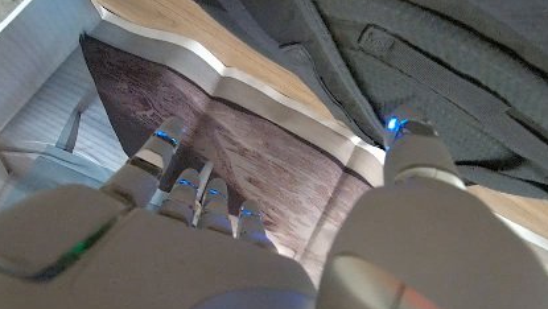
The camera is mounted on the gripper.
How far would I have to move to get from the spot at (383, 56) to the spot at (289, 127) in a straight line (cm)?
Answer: Close to 23.1 centimetres.
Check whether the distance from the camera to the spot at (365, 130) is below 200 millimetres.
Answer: No.
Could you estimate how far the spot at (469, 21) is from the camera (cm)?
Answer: Roughly 19.3 centimetres from the viewpoint.
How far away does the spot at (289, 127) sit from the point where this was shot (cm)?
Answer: Somewhere near 45.2 centimetres.
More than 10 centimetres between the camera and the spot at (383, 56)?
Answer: Yes.
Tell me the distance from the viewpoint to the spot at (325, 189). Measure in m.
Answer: It's about 0.454 metres away.
